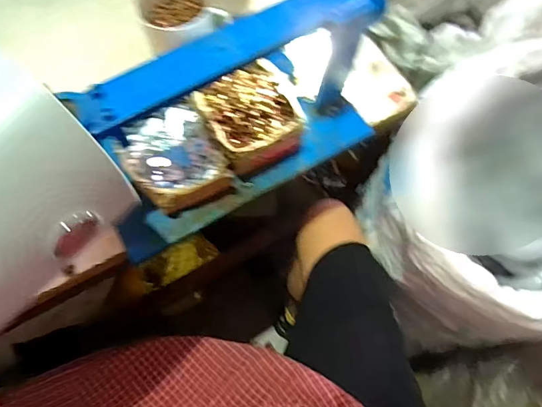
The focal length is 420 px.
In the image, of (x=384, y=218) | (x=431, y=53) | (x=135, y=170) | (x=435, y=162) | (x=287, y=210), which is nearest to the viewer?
(x=135, y=170)

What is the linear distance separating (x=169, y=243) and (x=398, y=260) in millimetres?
332

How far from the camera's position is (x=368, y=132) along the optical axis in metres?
0.561

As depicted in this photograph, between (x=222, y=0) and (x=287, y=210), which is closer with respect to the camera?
(x=222, y=0)

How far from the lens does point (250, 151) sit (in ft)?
1.605

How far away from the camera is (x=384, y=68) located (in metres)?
0.619

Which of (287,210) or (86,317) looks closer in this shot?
(86,317)

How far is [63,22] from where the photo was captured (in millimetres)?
644

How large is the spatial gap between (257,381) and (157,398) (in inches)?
5.72

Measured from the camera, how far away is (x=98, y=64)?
0.597 meters

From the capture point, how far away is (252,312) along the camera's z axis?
44.70 inches

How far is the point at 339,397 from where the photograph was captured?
52.1 cm

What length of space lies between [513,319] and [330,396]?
22.7 cm

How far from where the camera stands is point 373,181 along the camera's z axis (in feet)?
2.349

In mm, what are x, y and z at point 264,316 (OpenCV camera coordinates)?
(-20, 298, 1144)

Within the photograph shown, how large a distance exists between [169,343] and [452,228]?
17.37 inches

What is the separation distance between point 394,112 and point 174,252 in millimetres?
645

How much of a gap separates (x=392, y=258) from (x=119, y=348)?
431mm

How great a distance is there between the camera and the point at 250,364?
0.606 metres

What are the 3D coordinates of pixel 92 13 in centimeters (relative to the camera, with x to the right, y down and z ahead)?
(-29.1, -31.0, 64.9)

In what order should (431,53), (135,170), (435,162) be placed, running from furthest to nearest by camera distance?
(431,53)
(435,162)
(135,170)

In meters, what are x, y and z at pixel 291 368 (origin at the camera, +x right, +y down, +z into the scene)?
(0.026, 0.216, 0.569)

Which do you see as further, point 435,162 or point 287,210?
point 287,210
